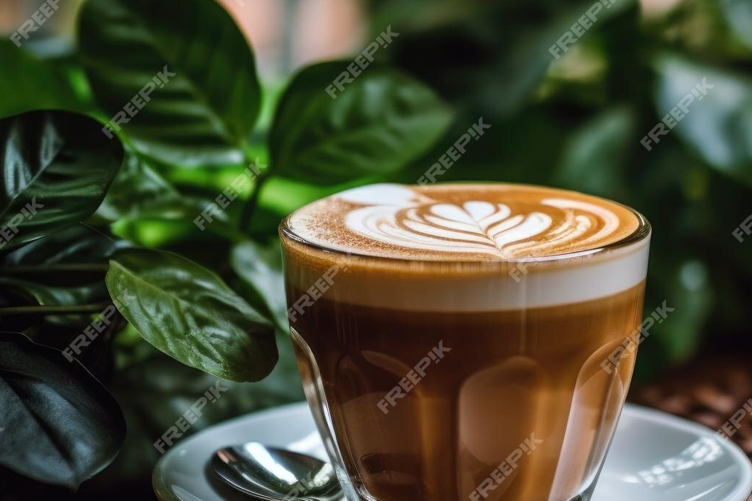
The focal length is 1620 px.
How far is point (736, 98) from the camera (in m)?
0.526
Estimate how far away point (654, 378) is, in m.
0.537
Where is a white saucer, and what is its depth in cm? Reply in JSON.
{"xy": [627, 494], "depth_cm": 40.9}
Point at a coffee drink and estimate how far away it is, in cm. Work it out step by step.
Location: (465, 344)
Endpoints: (287, 219), (608, 440)
Apparent size = sqrt((608 - 287)^2 + (440 - 219)^2) = 390 px
Real size ≈ 9.1 cm
Depth = focal length * real size / apparent size = 1620 * 9.1 / 390 = 37.8 cm
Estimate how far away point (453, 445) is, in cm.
37.8
